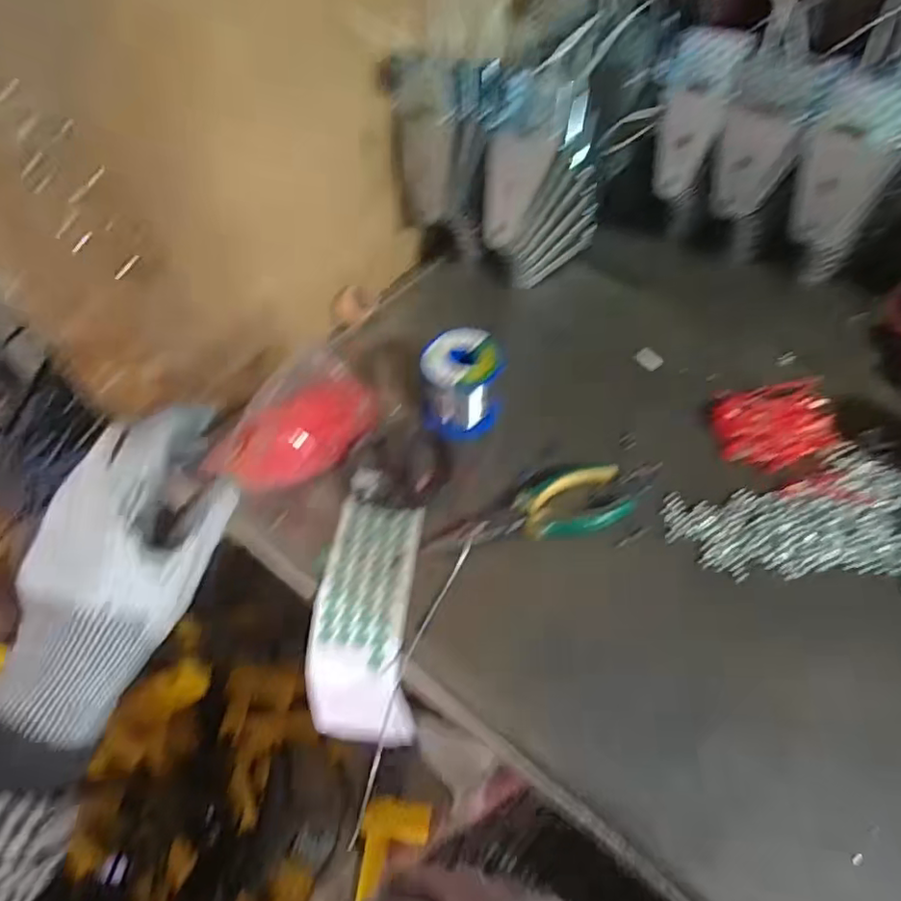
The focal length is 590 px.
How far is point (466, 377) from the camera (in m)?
0.462
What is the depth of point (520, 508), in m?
0.449
